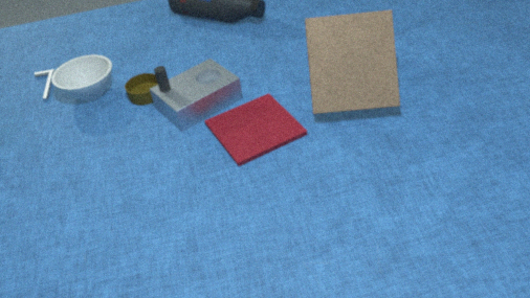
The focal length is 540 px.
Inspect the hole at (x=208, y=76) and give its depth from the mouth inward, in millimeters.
17
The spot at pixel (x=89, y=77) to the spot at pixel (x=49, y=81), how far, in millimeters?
67
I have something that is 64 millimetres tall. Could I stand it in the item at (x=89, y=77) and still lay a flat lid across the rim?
no
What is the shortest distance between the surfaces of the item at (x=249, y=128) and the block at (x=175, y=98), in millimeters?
9
